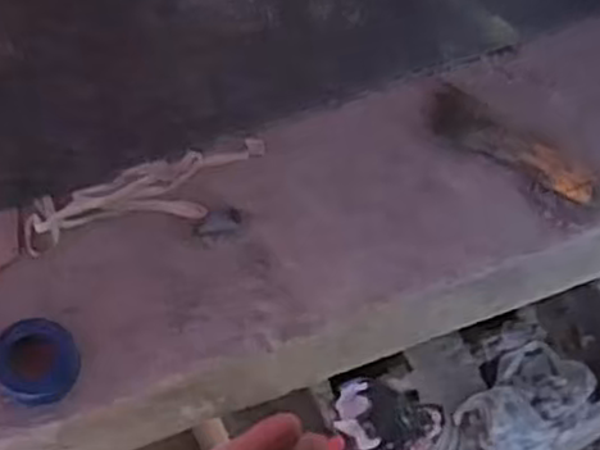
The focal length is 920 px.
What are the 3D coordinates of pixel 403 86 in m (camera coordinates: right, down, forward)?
(0.094, -0.127, 0.853)

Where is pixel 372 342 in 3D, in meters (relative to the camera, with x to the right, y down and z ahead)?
(0.062, 0.102, 0.794)

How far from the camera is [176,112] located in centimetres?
80.0

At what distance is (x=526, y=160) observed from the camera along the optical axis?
0.817 metres

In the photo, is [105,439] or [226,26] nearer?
[105,439]

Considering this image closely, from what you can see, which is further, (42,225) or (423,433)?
(42,225)

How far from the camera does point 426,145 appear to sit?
0.838 m

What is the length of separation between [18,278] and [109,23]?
0.226 meters

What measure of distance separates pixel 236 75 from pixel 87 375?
29.1 centimetres

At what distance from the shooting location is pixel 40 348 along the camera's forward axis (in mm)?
705

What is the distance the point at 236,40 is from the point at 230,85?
3.9 centimetres

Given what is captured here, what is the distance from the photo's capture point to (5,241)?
750 millimetres

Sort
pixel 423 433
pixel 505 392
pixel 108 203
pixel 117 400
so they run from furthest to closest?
1. pixel 505 392
2. pixel 108 203
3. pixel 117 400
4. pixel 423 433

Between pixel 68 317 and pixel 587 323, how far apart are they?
74.5cm

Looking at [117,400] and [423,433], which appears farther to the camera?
[117,400]

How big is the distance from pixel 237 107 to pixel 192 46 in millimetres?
65

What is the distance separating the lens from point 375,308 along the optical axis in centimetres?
75.5

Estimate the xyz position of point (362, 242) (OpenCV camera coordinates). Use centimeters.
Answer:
(5.4, 1.6, 79.7)

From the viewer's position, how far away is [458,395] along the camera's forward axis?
109.0 cm

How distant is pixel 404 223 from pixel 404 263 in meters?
0.040

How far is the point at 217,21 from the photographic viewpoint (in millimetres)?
803

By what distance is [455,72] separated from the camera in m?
0.861

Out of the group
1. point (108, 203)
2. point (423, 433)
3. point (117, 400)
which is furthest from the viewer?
point (108, 203)
